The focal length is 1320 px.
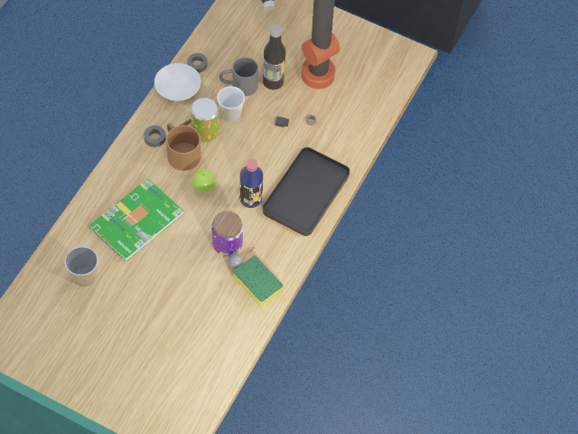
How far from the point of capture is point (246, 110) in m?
3.637

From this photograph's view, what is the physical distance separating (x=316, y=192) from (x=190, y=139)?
370mm

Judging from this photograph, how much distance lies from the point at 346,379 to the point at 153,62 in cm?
135.5

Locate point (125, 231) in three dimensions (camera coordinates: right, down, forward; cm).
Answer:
(-42.2, 3.8, 341.0)

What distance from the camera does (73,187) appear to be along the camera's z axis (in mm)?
4365

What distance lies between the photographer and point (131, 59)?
15.229 ft

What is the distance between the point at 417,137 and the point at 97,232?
4.861ft

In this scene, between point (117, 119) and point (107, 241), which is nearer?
point (107, 241)

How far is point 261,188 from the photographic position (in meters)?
3.426

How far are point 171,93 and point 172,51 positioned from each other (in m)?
1.048

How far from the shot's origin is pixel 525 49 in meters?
4.734

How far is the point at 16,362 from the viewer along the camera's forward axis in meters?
3.230

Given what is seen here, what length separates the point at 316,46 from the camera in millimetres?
3554

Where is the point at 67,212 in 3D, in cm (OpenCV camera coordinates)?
(-57.8, -1.3, 345.1)

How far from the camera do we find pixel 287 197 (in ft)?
11.472

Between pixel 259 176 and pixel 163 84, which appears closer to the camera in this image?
pixel 259 176

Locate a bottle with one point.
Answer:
(251, 184)

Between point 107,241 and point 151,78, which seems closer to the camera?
point 107,241
